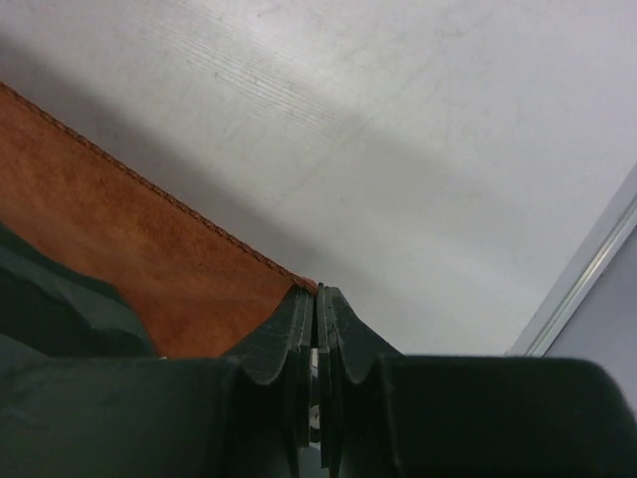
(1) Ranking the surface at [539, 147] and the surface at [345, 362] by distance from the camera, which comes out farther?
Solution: surface at [539, 147]
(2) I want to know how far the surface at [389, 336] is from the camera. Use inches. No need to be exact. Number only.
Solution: 17
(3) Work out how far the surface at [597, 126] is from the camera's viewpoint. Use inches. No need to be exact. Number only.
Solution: 15
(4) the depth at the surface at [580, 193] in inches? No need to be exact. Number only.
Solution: 15
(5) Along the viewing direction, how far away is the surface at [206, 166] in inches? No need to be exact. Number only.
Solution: 15
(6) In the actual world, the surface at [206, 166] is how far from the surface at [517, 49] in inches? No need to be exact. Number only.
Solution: 13
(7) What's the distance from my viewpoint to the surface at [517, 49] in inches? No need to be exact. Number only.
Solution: 14
